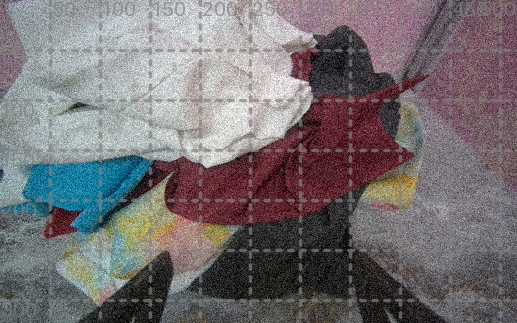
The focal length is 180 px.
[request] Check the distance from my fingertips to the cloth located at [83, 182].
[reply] 16.6 centimeters
